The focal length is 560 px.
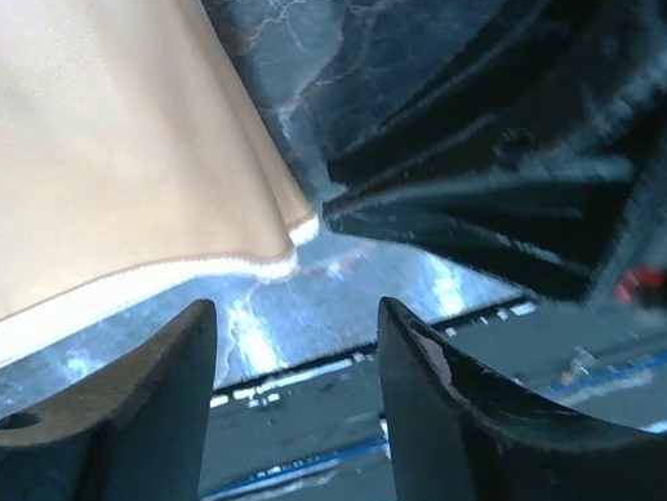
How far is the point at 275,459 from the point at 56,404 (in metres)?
0.208

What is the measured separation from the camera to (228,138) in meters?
0.178

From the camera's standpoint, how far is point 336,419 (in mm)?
264

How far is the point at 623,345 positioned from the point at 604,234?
0.544 feet

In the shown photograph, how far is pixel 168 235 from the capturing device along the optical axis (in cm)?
19.5

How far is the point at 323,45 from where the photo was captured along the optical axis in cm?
16.8

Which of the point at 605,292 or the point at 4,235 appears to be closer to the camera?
the point at 605,292

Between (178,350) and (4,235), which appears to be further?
(4,235)

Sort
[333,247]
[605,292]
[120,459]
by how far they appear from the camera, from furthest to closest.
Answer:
1. [333,247]
2. [605,292]
3. [120,459]

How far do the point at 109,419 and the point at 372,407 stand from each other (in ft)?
0.671

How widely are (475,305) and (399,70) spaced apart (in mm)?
109

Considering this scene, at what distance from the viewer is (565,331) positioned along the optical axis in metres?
0.259

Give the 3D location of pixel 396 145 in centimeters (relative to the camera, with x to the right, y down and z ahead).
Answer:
(1.8, -3.0, 16.2)

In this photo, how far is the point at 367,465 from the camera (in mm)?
283

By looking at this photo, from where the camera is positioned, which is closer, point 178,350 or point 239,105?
point 178,350

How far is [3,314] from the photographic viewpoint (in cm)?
20.0

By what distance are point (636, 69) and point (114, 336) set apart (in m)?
0.195

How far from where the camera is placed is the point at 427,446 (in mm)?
90

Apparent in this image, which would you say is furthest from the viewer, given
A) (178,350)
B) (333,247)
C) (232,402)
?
(232,402)

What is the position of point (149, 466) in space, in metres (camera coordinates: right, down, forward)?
(-0.027, 0.032, 0.081)

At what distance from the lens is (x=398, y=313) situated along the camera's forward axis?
5.17 inches

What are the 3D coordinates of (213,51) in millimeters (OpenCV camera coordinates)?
(-36, -59, 162)
